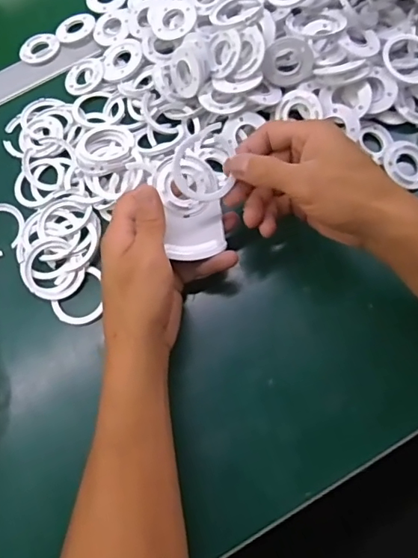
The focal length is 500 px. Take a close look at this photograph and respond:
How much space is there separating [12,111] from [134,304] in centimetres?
27.0

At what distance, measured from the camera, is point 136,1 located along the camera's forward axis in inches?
18.99

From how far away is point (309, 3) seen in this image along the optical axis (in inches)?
16.30

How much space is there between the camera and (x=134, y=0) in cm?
48.4

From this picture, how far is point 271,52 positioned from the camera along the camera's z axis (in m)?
0.409

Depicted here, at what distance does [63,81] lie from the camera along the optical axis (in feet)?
1.568

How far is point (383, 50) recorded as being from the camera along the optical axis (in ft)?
1.404

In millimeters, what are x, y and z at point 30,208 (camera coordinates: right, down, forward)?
(-166, -69, 442)

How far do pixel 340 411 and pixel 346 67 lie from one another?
0.278 m

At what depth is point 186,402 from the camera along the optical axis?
40.7 cm

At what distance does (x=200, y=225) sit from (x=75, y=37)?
0.896 feet

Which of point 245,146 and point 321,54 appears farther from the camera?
point 321,54

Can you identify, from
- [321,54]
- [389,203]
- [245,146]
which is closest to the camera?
[389,203]

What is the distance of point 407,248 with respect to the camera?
338 mm

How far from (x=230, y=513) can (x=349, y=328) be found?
162 millimetres

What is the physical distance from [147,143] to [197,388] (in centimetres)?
22.3

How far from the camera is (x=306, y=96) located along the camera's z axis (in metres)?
0.421

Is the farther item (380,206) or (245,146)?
(245,146)

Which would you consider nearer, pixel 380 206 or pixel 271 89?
pixel 380 206

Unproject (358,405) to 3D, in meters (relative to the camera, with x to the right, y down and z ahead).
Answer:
(0.108, 0.088, 0.394)

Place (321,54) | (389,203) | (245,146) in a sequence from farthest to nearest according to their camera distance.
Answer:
1. (321,54)
2. (245,146)
3. (389,203)

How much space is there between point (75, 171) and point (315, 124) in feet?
0.728

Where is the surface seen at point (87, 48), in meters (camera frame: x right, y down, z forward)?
(-0.131, -0.250, 0.492)
